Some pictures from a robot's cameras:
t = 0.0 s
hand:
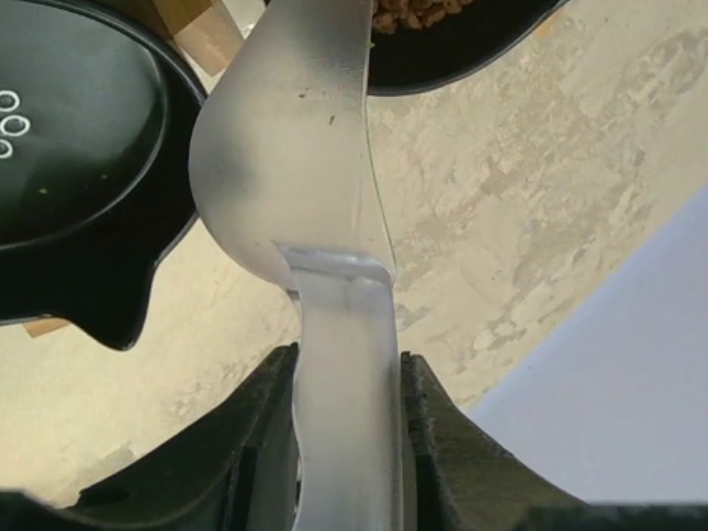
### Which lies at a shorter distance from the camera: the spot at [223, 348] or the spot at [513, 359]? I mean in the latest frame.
The spot at [223, 348] is nearer.

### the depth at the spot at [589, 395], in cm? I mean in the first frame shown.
68.9 cm, roughly.

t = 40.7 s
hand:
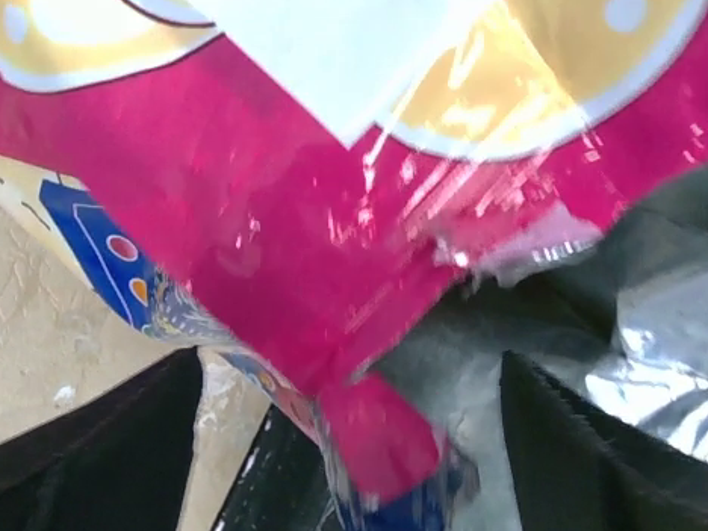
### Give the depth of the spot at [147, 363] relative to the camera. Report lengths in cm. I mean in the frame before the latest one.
Looks like 39.0 cm.

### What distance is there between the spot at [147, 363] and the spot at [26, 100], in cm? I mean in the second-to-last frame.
The distance is about 21.8 cm.

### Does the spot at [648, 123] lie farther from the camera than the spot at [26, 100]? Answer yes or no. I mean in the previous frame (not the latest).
Yes.

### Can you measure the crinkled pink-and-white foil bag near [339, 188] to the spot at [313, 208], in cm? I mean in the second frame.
Straight line: 0.5 cm.

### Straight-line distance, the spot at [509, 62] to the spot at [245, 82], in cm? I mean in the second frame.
3.6 cm or so.

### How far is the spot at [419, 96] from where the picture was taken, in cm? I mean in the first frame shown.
Maybe 31.7 cm.

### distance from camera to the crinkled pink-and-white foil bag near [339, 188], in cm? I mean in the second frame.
Estimated at 9.0 cm.

